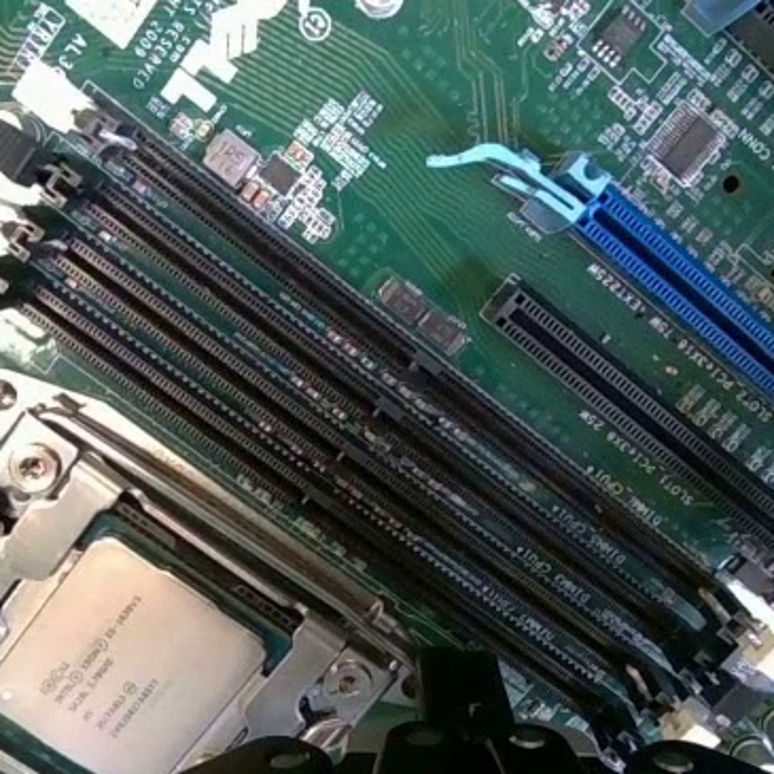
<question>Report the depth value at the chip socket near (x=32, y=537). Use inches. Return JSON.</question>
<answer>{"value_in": 5.7}</answer>
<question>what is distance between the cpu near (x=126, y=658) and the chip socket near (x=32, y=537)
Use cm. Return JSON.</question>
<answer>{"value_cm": 2.7}</answer>
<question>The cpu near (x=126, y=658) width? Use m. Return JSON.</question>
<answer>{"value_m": 0.037}</answer>
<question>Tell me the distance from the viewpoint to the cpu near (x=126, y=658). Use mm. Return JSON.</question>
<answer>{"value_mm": 150}</answer>
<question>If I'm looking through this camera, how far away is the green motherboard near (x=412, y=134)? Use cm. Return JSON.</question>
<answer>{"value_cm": 13.7}</answer>
